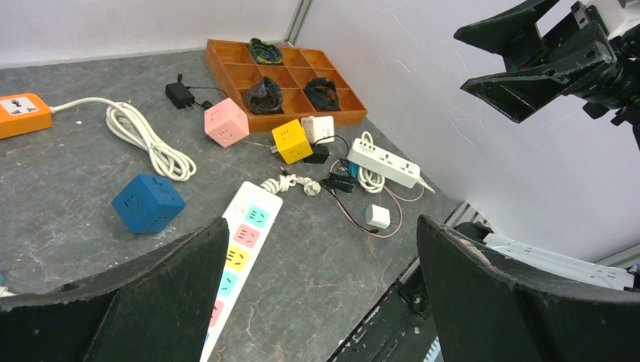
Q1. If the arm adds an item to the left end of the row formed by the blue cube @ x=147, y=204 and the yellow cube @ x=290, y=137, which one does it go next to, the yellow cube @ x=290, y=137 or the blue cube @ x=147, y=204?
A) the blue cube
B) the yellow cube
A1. A) the blue cube

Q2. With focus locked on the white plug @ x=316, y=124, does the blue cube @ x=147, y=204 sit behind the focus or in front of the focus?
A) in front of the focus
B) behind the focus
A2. A) in front of the focus

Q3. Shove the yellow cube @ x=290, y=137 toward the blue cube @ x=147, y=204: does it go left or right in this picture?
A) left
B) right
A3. A) left

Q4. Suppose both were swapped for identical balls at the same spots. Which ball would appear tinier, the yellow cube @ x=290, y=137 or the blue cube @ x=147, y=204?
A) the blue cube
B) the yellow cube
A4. B) the yellow cube

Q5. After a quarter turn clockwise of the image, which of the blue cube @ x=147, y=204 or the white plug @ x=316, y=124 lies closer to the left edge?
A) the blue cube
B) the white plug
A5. A) the blue cube

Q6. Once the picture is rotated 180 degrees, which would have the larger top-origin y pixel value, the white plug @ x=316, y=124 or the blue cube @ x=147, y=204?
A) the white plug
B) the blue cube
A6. A) the white plug

